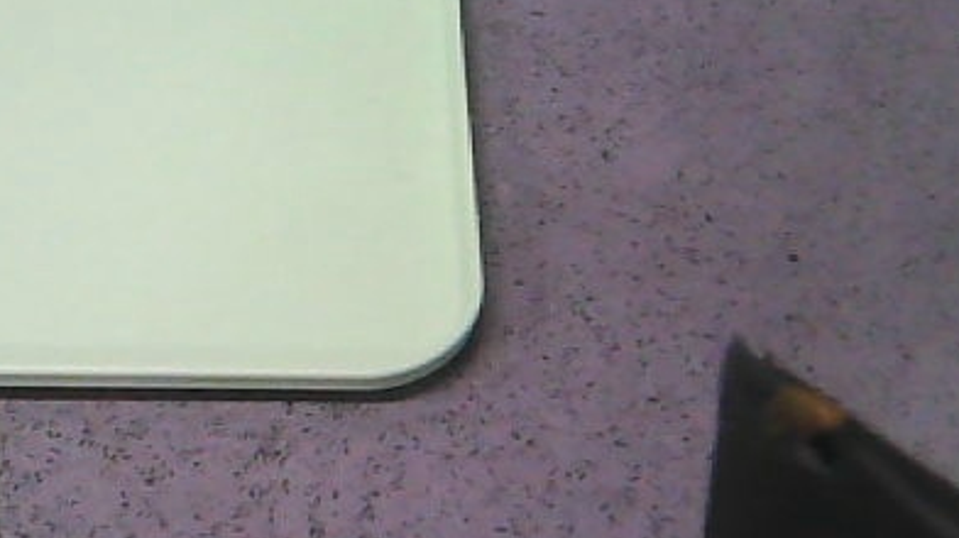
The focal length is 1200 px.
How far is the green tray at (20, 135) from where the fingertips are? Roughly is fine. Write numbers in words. Twelve inches
